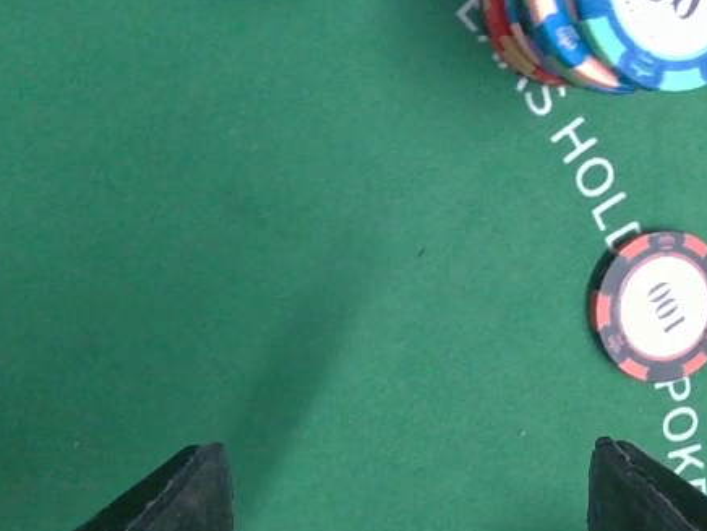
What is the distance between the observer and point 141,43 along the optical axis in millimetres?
139

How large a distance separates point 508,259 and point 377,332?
37 mm

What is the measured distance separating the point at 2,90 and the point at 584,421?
15.5 centimetres

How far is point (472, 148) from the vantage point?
0.15 meters

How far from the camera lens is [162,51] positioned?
13.9cm

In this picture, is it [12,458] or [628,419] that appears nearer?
[12,458]

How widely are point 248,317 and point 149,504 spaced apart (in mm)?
73

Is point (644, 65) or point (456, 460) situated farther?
point (456, 460)

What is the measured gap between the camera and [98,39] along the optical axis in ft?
0.45

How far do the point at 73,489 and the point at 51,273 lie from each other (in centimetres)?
4.8

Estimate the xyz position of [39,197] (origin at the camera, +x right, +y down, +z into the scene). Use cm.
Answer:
(-6.6, -1.4, 13.9)

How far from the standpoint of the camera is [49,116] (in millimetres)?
137

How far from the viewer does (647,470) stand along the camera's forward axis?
79mm

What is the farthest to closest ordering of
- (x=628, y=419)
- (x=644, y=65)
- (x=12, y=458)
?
(x=628, y=419)
(x=12, y=458)
(x=644, y=65)

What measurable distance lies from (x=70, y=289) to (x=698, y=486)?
167 millimetres

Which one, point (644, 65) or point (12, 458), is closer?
point (644, 65)

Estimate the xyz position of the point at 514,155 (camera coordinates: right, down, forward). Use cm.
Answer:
(4.0, -2.7, 15.3)

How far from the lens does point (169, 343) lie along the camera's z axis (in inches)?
5.71

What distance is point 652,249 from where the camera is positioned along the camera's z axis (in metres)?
0.16

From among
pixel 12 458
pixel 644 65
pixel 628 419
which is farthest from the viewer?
pixel 628 419

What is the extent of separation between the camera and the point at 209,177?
143 mm

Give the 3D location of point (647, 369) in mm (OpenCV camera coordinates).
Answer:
(77, 27, 160)

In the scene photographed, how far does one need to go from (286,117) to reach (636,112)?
0.09 metres
